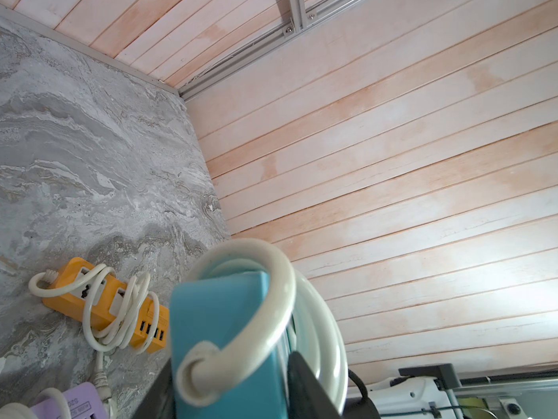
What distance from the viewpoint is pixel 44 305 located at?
25.0cm

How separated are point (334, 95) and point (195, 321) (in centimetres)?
77.1

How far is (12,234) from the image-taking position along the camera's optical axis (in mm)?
240

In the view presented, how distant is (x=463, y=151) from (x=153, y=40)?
2.535 feet

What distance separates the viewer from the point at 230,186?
2.736 feet

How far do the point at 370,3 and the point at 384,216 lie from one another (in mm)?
505

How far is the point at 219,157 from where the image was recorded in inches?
32.35

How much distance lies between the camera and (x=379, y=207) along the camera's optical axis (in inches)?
31.26

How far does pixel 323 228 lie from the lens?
2.698 ft

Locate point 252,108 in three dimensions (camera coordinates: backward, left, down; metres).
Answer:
(-0.784, 0.084, -0.277)

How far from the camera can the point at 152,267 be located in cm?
42.8

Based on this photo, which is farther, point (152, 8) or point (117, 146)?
point (152, 8)

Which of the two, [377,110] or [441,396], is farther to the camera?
[377,110]

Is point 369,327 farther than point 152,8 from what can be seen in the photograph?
Yes

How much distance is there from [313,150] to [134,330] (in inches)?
24.99

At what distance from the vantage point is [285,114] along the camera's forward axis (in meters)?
0.778

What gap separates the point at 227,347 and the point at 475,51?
875 mm

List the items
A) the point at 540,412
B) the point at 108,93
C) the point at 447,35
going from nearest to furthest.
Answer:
the point at 108,93 < the point at 447,35 < the point at 540,412

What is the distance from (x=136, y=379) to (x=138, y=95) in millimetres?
498

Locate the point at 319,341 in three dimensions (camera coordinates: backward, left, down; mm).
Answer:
(-97, -13, 44)

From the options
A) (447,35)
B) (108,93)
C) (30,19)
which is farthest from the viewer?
(447,35)

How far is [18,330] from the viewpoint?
0.730 ft

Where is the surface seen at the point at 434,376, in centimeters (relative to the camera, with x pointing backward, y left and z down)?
(-39.8, -20.9, 21.4)
